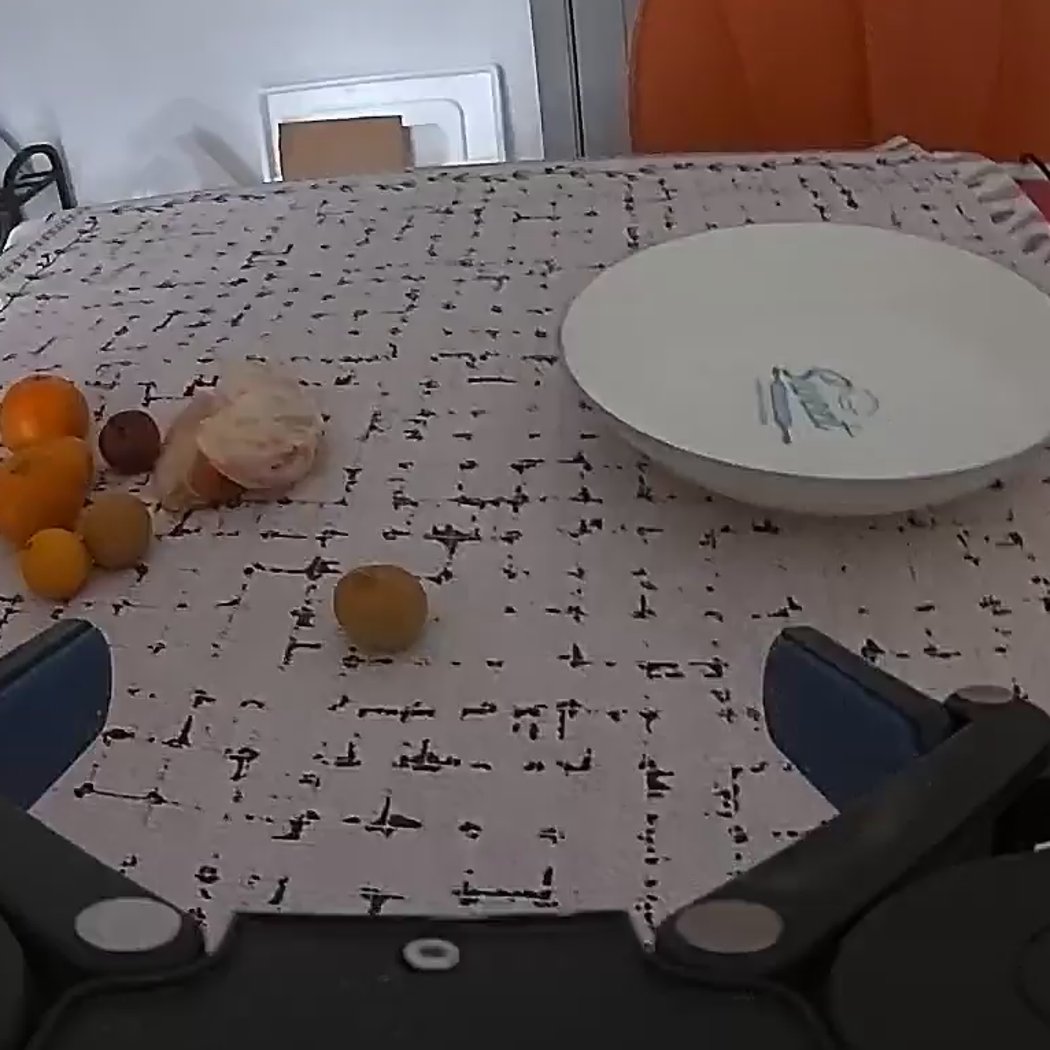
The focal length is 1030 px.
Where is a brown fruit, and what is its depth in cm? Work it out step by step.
Position in the image: (376, 605)
Edges: (333, 609), (426, 609)
Size in pixels = 426 - 333 = 93 px
True size ~ 2.8 cm
Distance = focal length * true size / size in pixels = 1030 * 2.8 / 93 = 31.0 cm
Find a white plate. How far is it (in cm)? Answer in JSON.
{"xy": [817, 369], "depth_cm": 40.8}
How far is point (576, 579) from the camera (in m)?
0.326
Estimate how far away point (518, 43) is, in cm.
182.6
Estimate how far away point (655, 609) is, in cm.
30.8
